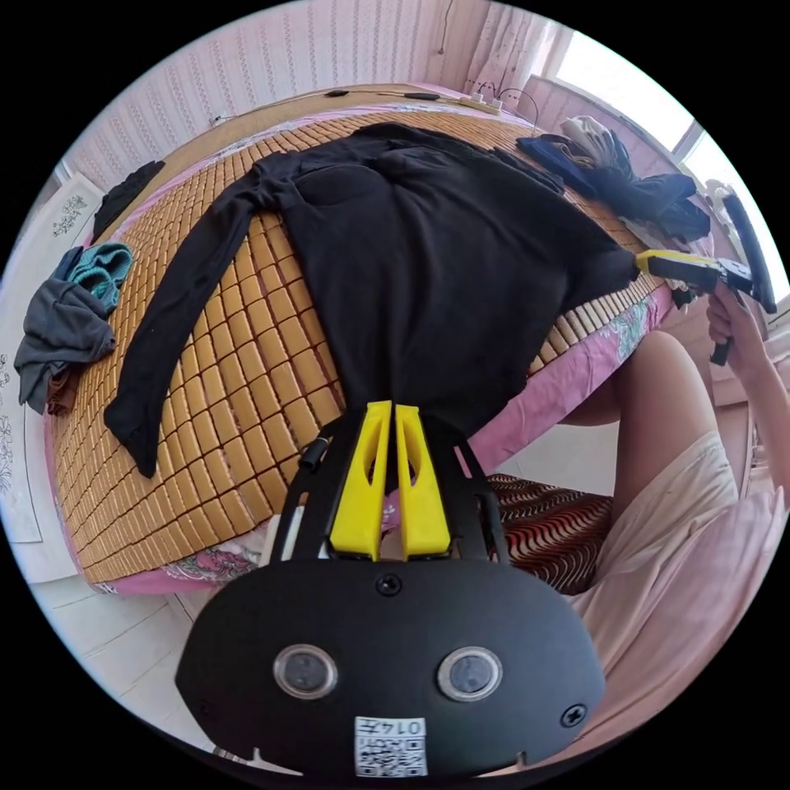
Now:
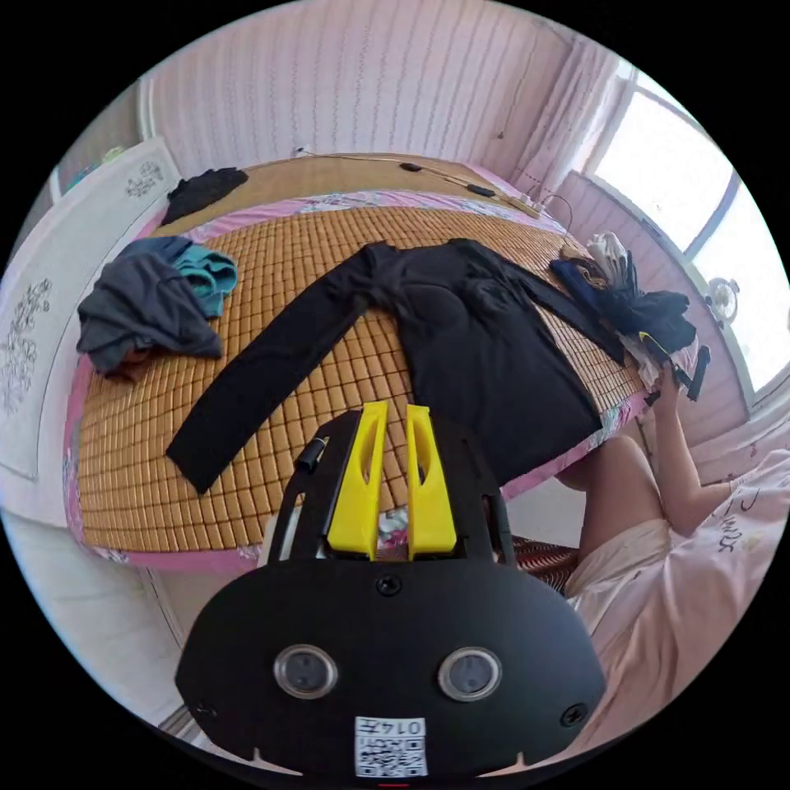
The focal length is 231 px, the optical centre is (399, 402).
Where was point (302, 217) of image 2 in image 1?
[203, 171]
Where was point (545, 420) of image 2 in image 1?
[549, 314]
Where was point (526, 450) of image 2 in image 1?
[524, 365]
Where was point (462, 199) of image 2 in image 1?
[397, 104]
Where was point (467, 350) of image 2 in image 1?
[395, 225]
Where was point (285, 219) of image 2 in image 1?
[187, 181]
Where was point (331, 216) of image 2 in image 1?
[233, 158]
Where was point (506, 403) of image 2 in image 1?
[474, 290]
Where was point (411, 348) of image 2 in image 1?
[302, 243]
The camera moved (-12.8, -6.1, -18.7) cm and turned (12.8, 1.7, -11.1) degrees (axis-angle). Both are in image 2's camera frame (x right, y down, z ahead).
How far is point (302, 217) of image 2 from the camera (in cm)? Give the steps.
In image 1: (203, 171)
Lens distortion: too large to triangulate
Depth by eye ~ 66.6 cm
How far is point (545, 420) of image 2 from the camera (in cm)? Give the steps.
In image 1: (549, 314)
Lens distortion: too large to triangulate
Depth by eye ~ 47.2 cm
